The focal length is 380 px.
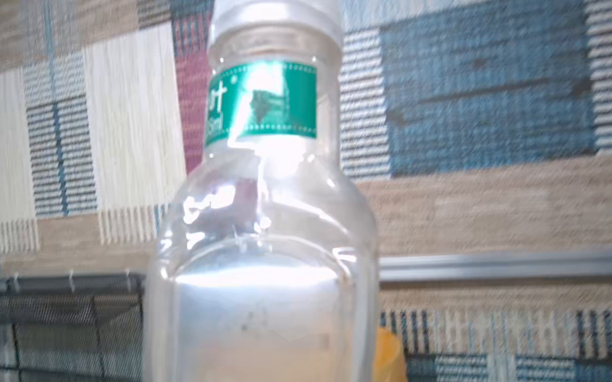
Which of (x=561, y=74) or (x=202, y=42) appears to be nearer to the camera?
(x=561, y=74)

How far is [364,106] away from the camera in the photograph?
2.007 ft

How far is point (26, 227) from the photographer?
72.5 centimetres

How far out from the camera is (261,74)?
94 mm

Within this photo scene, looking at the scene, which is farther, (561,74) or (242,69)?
(561,74)

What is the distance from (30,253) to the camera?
0.723 meters

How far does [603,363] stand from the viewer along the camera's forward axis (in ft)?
1.859

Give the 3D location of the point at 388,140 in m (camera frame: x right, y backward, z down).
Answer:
(0.118, -0.608, -0.070)

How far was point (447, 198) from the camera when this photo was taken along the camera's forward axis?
1.960ft

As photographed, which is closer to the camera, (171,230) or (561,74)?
(171,230)

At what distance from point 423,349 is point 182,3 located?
0.662 meters

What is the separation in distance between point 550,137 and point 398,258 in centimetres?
25.0

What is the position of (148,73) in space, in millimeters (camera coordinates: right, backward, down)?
(-290, -669, -199)

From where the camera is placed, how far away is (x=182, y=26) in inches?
25.80

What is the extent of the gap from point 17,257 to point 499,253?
2.923 feet

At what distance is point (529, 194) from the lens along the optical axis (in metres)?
0.581

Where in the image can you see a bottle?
(258, 325)

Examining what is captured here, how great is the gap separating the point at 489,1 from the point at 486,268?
0.344m
